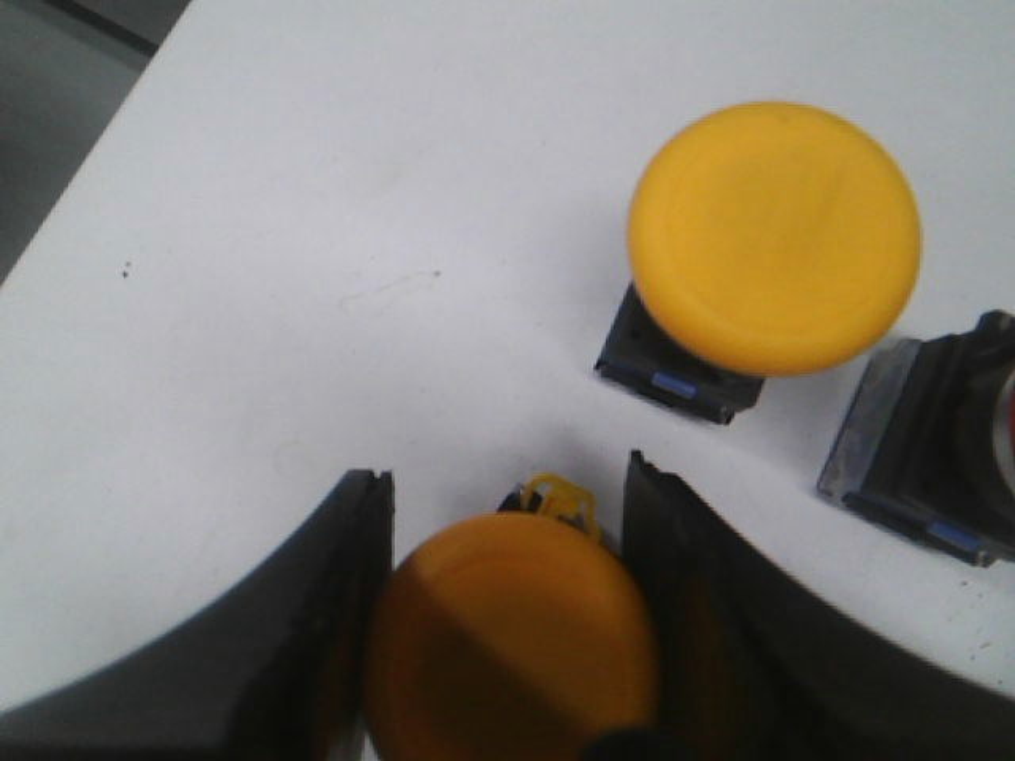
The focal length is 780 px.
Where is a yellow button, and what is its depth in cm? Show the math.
Location: (773, 233)
Edges: (628, 239), (919, 239)
Apparent size = 919 - 628 = 291 px
Real size ≈ 3.8 cm
Distance from the camera = focal length × real size / apparent size = 780 × 3.8 / 291 = 10.2 cm
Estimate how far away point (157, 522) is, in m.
0.18
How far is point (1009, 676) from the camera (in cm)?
16.3
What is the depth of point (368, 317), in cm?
18.2
